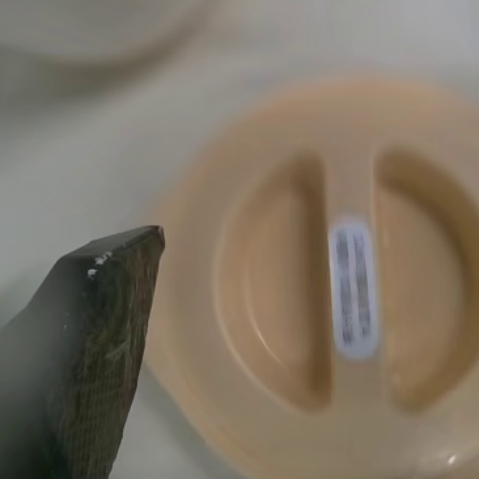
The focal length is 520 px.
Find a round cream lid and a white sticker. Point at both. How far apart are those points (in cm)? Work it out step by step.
Round cream lid: pixel (343, 339), depth ~ 14.3 cm
White sticker: pixel (355, 300), depth ~ 14.6 cm
Offset across the image ~ 1.1 cm
Depth offset = 14.6 - 14.3 = 0.3 cm
Distance = sqrt(offset across the image**2 + depth offset**2) = sqrt(1.1**2 + 0.3**2) = 1.1 cm
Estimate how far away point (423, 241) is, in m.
0.15
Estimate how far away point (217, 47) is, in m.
0.19
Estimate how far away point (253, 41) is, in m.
0.19
